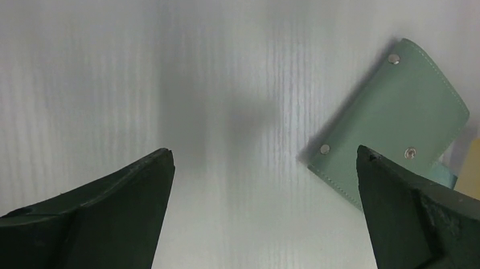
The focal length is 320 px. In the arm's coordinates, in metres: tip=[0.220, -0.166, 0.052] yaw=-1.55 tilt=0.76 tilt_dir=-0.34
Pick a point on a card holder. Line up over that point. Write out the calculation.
Card holder: pixel (408, 114)
Spot straight below the gripper: (243, 137)
Offset right in the picture ≈ 0.108 m
Offset up in the picture ≈ 0.009 m
Picture right, in the arm's axes = (cos(yaw), sin(yaw)) = (cos(-1.55), sin(-1.55)) = (0.021, -1.000)
Picture up, in the arm's axes = (-sin(yaw), cos(yaw)) = (1.000, 0.021)
Move = offset right × picture right + offset up × picture up = 0.108 × (0.021, -1.000) + 0.009 × (1.000, 0.021) = (0.011, -0.108) m
New position = tip + move = (0.220, -0.166) + (0.011, -0.108) = (0.231, -0.274) m
Length of the move = √(0.011² + (-0.108)²) = 0.109 m
Already lined up (within 0.02 m)? 0.109 ≥ 0.02, so no
